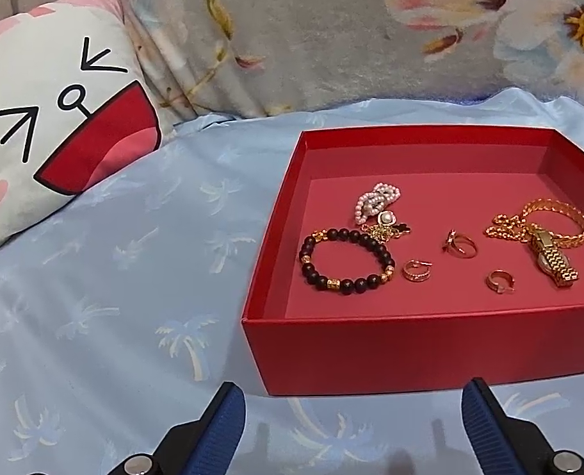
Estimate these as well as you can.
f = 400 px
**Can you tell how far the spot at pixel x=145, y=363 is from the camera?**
20.2 cm.

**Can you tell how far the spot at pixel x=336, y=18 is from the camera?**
44.7 cm.

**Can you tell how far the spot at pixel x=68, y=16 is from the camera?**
42.9 cm.

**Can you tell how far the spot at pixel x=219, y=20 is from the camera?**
47.9 cm.

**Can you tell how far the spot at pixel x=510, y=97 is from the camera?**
41.3 cm.

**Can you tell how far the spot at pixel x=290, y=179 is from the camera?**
27.1 cm.

